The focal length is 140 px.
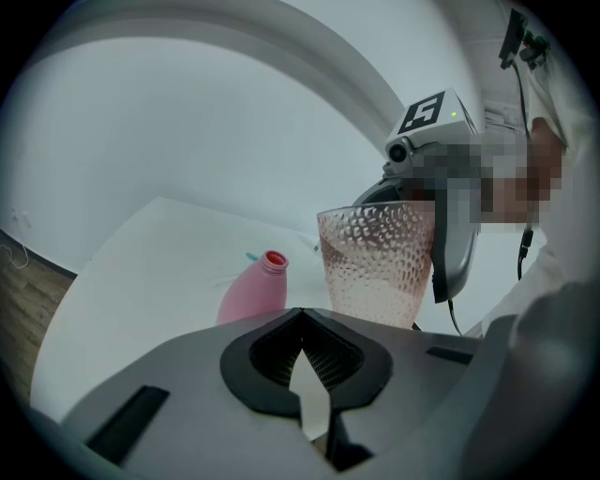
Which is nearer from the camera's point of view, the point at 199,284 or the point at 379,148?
the point at 199,284

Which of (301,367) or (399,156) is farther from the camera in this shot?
(301,367)

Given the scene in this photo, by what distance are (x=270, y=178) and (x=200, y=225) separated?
1.042 ft

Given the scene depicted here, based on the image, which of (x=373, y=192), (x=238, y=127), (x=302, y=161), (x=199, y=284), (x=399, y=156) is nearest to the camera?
(x=399, y=156)

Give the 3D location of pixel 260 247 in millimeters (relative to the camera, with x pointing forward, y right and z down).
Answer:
(403, -118, 23)

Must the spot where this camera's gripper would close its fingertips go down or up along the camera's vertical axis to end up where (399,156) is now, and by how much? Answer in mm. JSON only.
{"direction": "up", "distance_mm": 132}

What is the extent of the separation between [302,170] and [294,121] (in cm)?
19.7

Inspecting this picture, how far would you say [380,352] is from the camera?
49 millimetres

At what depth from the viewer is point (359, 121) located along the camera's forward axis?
20.44 inches

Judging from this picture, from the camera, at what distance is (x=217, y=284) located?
232mm

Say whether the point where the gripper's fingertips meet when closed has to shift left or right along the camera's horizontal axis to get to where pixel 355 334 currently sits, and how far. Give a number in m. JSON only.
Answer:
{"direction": "right", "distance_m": 0.023}

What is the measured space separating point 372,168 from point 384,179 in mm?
707

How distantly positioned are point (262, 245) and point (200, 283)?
0.225m

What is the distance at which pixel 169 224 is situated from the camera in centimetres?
28.6

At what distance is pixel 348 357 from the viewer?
0.197ft

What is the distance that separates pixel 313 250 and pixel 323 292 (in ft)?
0.734

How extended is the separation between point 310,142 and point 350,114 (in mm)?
245

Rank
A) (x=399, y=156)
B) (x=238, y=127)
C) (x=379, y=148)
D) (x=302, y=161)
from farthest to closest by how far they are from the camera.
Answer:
(x=379, y=148) > (x=302, y=161) > (x=238, y=127) > (x=399, y=156)

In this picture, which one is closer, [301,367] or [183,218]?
[301,367]

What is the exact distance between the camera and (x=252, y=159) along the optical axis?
470 millimetres

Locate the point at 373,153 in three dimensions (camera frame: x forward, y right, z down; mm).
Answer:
(633, 386, -462)

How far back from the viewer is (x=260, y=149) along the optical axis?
1.510 feet

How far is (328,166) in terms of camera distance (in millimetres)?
592

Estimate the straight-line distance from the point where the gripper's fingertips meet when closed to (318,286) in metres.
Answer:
0.279

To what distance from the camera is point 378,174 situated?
0.715 m

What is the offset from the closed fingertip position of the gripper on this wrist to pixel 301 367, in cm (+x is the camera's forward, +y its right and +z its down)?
(6.2, -0.7, 13.9)

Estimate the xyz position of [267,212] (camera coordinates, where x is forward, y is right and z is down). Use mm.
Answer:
(598, -143, -121)
